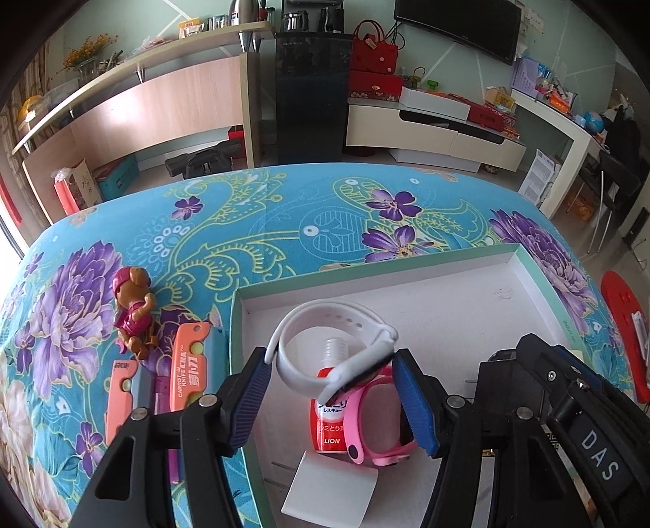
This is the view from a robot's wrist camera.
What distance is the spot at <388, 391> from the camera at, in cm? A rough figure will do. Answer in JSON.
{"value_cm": 15}
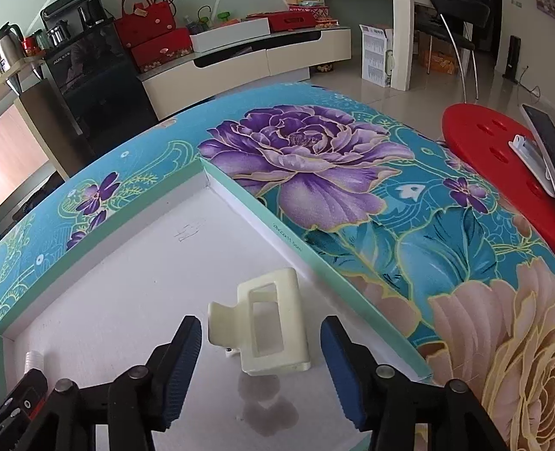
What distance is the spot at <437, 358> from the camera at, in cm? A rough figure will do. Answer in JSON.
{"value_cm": 12}
